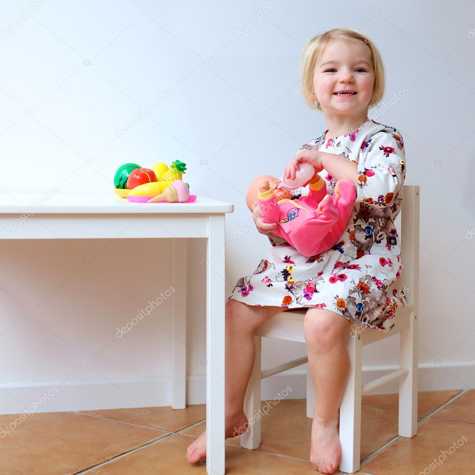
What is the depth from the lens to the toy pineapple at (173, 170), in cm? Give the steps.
Opposite edges: (179, 160), (167, 181)
Actual size across the line of sight ≈ 4.7 cm
Size in the image = √((179 − 167)² + (181 − 160)²) = 24 px
Focal length ≈ 1150 px
Distance = focal length × actual size / size in the image = 1150 × 4.7 / 24 = 225.2 cm
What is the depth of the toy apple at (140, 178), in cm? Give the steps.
Opposite edges: (126, 183), (155, 174)
Actual size across the line of sight ≈ 6.0 cm
Size in the image = √((155 − 126)² + (183 − 174)²) = 30 px
Distance = focal length × actual size / size in the image = 1150 × 6.0 / 30 = 230.0 cm
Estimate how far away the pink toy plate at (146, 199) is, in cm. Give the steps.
Opposite edges: (127, 198), (196, 198)
Actual size across the line of sight ≈ 13.0 cm
Size in the image = 196 − 127 = 69 px
Distance = focal length × actual size / size in the image = 1150 × 13.0 / 69 = 216.7 cm
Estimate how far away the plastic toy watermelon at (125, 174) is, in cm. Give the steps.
Opposite edges: (133, 163), (115, 188)
Actual size across the line of sight ≈ 6.2 cm
Size in the image = √((133 − 115)² + (188 − 163)²) = 31 px
Distance = focal length × actual size / size in the image = 1150 × 6.2 / 31 = 230.0 cm
